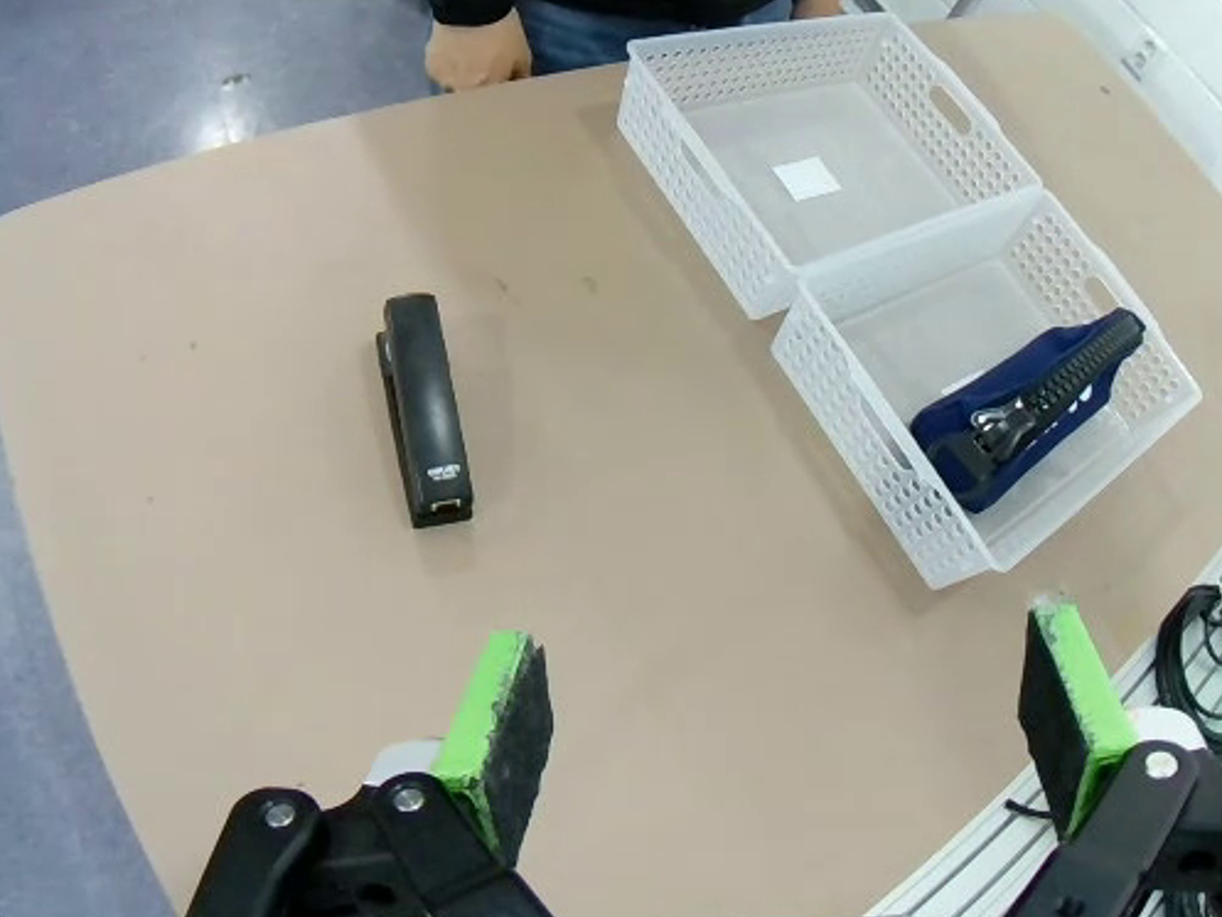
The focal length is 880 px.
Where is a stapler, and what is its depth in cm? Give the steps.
Location: (424, 409)
Endpoints: (401, 295), (444, 524)
Span in pixels = √((444 − 401)² + (524 − 295)²) = 233 px
True span ≈ 12.1 cm
Distance from the camera = focal length × true span / span in pixels = 880 × 12.1 / 233 = 45.7 cm
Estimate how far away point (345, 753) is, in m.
0.367
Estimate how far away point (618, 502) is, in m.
0.490
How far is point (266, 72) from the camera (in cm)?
162.1
